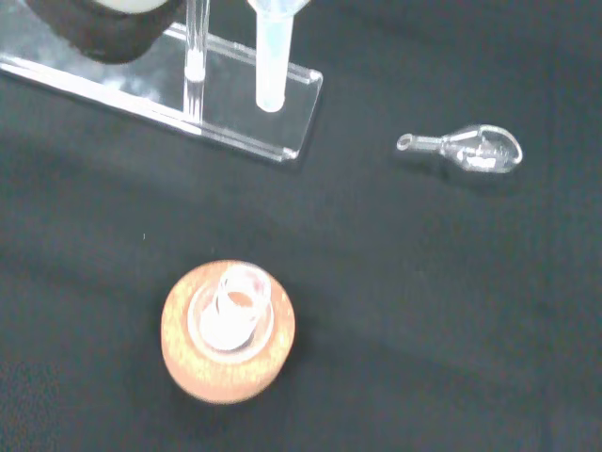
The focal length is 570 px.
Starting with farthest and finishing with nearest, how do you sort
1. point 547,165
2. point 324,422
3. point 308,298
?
1. point 547,165
2. point 308,298
3. point 324,422

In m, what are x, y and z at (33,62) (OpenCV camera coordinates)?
(-0.207, -0.126, 0.445)

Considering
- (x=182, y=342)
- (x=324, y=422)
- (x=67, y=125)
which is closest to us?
(x=182, y=342)

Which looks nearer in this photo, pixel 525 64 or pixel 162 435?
pixel 162 435

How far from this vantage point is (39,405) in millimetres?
323

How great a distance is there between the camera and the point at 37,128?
1.367 ft

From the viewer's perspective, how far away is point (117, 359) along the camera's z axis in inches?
13.56

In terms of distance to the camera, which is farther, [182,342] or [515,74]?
[515,74]

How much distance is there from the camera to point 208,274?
34.4cm

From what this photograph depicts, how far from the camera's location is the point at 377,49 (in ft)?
1.777

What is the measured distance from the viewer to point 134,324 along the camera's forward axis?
357 millimetres

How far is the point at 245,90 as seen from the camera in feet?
1.561

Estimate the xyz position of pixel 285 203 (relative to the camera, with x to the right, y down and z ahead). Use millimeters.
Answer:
(-14, -17, 428)

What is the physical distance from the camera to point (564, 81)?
576 mm

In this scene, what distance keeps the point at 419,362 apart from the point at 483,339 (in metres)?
0.053

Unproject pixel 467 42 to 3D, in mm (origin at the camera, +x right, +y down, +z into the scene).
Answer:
(163, -183, 575)

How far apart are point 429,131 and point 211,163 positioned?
0.636ft

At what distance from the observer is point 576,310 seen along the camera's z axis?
0.434 meters

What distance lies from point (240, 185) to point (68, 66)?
166 mm

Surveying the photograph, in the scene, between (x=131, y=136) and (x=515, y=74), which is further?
(x=515, y=74)

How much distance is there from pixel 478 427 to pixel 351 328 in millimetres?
101

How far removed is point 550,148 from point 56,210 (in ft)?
1.356

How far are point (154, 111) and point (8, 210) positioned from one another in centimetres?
12.9
